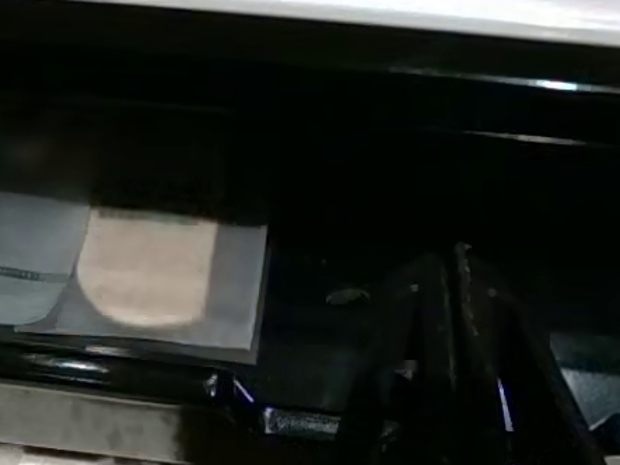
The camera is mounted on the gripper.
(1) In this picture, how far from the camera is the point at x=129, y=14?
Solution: 11.1 cm.
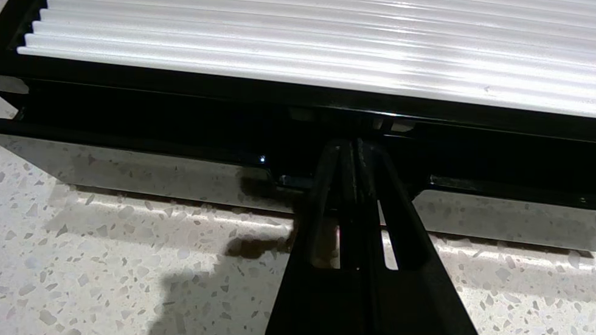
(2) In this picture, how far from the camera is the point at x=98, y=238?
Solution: 16.1 cm.
